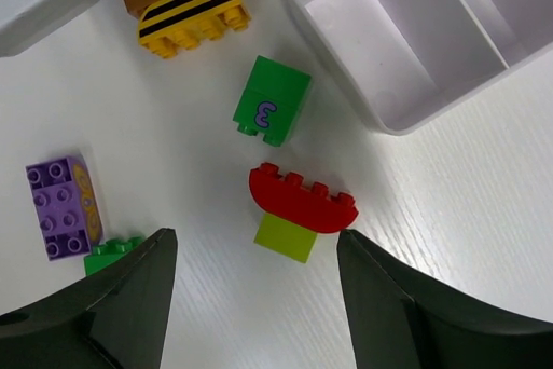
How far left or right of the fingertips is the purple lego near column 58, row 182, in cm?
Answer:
12.6 left
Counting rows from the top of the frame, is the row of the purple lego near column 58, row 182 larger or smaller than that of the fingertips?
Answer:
smaller
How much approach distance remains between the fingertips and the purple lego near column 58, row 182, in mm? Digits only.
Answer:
92
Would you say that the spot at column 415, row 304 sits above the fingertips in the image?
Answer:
no
